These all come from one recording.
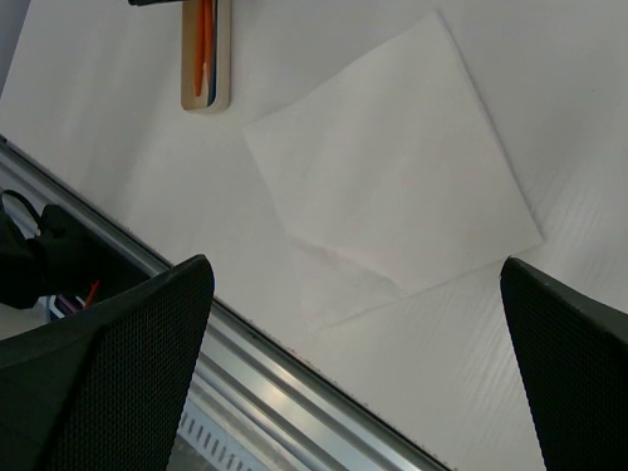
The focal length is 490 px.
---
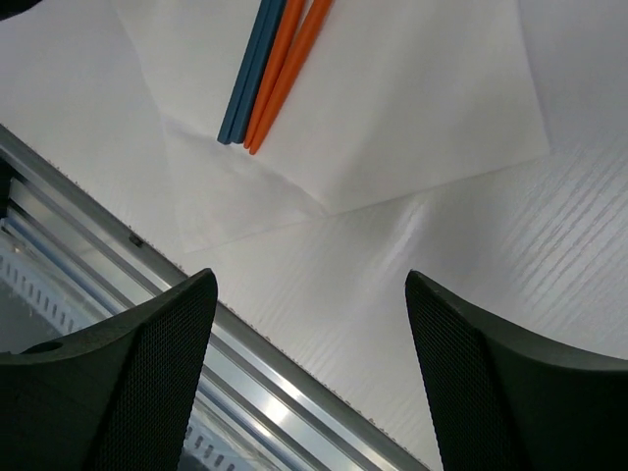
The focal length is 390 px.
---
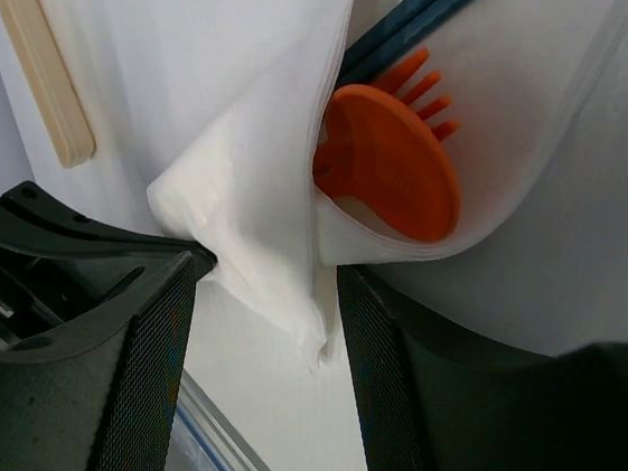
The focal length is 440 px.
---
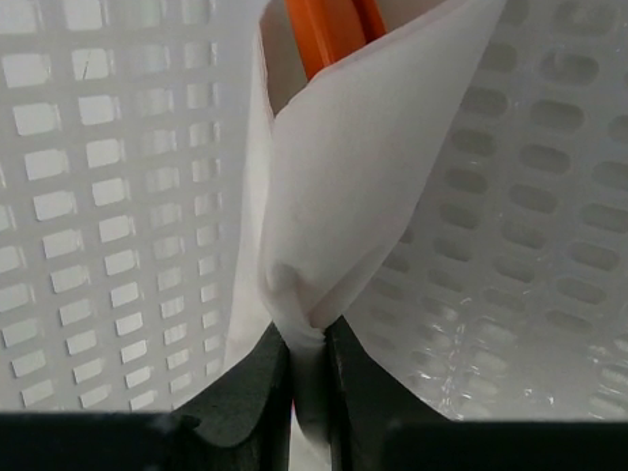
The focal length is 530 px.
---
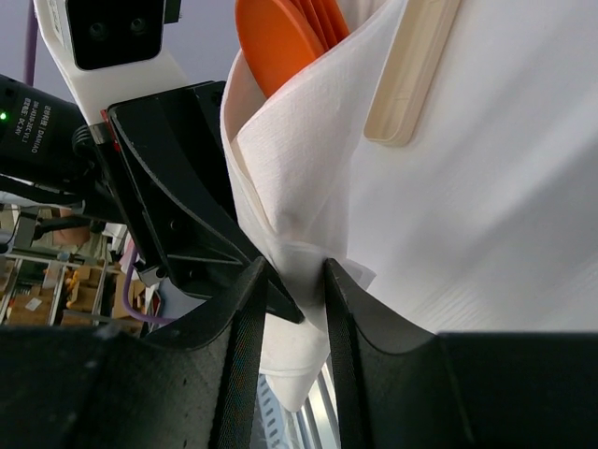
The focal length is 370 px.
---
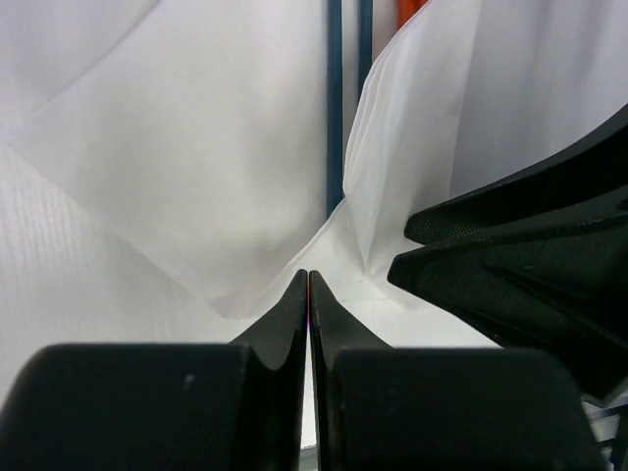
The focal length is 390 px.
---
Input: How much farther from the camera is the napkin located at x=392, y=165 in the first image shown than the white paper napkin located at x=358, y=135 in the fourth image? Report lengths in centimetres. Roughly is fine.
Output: 30 centimeters
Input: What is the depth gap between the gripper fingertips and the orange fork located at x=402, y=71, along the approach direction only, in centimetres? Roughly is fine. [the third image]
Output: around 1 centimeter
